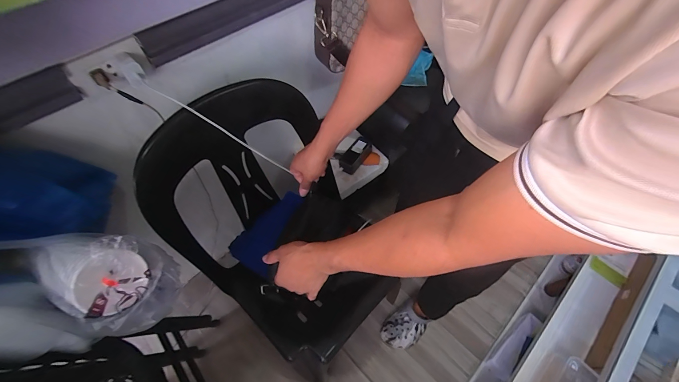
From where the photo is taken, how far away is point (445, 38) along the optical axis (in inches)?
10.19

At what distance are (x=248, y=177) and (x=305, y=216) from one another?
0.191 m

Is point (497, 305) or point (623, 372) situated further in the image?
point (497, 305)

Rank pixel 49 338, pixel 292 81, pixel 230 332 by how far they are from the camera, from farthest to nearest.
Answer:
pixel 230 332
pixel 292 81
pixel 49 338

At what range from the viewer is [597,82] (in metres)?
0.140

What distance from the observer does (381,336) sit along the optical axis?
40.07 inches

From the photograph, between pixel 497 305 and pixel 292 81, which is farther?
pixel 497 305

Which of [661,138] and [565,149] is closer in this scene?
[661,138]

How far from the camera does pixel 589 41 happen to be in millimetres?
140

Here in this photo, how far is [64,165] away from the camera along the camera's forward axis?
0.512m

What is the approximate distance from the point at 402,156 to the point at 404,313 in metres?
0.545

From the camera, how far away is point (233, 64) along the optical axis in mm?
679

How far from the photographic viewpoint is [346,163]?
97.1 cm

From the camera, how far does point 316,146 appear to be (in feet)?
1.911

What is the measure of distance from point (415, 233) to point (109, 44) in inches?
21.56

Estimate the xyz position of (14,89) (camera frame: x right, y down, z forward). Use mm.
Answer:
(-439, -137, 406)

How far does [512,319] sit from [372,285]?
63.6 cm

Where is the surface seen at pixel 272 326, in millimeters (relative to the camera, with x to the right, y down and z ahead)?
(-155, 312, 691)

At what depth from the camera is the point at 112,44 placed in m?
0.478

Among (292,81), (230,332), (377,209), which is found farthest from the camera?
(377,209)

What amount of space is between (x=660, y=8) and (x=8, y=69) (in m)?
0.645

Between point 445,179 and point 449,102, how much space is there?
0.142m

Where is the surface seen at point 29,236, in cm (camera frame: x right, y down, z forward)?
(-41.0, 6.0, 39.7)
